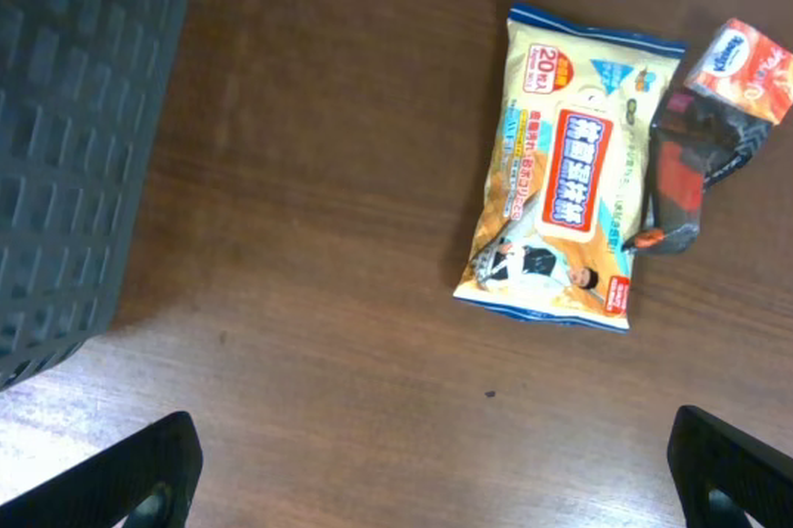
**With respect to the orange box at (762, 67), does the dark small packet at (688, 177) appear down or up in the frame?
1) down
2) up**
1

**Moving the orange box at (762, 67) toward the wipes pack at (563, 183): up or down, as seen in the picture?
1) up
2) down**
2

**From the viewpoint of the camera, is the wipes pack at (563, 183) to the right or left of the orange box at (762, 67)?
1) right
2) left**
2

**Which way across the photo must the dark small packet at (688, 177) be dragged so that it reaches the wipes pack at (563, 183)? Pick right or left.
1) right
2) left**
2

